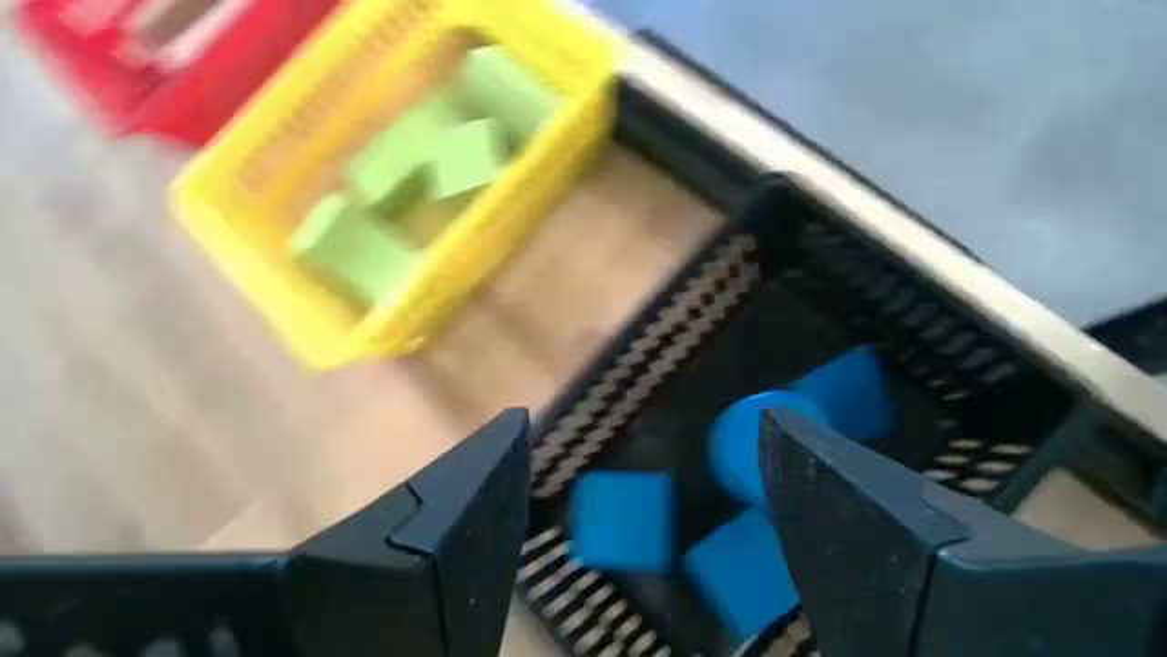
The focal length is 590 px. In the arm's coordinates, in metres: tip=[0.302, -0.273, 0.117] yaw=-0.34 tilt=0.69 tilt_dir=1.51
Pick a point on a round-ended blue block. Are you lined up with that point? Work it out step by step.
Round-ended blue block: at (622, 513)
Going straight down, the gripper lands at: (690, 473)
Error right in the picture ~ -0.020 m
Error up in the picture ~ -0.015 m
Picture right, in the arm's axes = (cos(yaw), sin(yaw)) = (cos(-0.34), sin(-0.34)) = (0.943, -0.333)
Picture up, in the arm's axes = (-sin(yaw), cos(yaw)) = (0.333, 0.943)
Move = error right * picture right + error up * picture up = -0.020 * (0.943, -0.333) + (-0.015) * (0.333, 0.943) = (-0.024, -0.007) m
New position = tip + move = (0.302, -0.273) + (-0.024, -0.007) = (0.278, -0.280) m
Length of the move = sqrt((-0.024)**2 + (-0.007)**2) = 0.025 m
Lined up (within 0.02 m)? 0.025 >= 0.02, so no
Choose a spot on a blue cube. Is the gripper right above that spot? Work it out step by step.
Blue cube: at (735, 564)
Going straight down, the gripper lands at: (690, 473)
Error right in the picture ~ 0.015 m
Error up in the picture ~ -0.030 m
Picture right, in the arm's axes = (cos(yaw), sin(yaw)) = (cos(-0.34), sin(-0.34)) = (0.943, -0.333)
Picture up, in the arm's axes = (-sin(yaw), cos(yaw)) = (0.333, 0.943)
Move = error right * picture right + error up * picture up = 0.015 * (0.943, -0.333) + (-0.030) * (0.333, 0.943) = (0.004, -0.033) m
New position = tip + move = (0.302, -0.273) + (0.004, -0.033) = (0.306, -0.306) m
Length of the move = sqrt(0.004**2 + (-0.033)**2) = 0.033 m
Lined up (within 0.02 m)? 0.033 >= 0.02, so no
